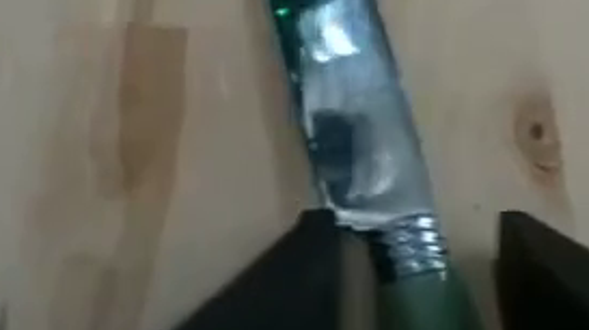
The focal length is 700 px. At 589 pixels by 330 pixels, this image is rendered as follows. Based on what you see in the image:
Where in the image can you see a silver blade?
(316,3)

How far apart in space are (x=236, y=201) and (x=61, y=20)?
32 mm

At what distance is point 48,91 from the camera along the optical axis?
3.15 inches

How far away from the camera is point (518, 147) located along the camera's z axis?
0.081m

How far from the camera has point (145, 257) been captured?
73mm

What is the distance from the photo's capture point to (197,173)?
75 mm

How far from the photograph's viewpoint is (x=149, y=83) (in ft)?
0.258

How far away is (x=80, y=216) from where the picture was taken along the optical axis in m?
0.074

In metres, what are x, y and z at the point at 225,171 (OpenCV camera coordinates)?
(-0.007, 0.001, 0.075)

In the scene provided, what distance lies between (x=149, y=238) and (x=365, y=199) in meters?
0.022

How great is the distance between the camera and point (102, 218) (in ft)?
0.243

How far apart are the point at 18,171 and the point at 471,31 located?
0.055m

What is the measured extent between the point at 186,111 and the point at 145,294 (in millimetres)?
20

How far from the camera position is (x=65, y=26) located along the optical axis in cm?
8.5

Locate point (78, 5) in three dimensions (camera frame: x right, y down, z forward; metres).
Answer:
(-0.026, -0.019, 0.086)
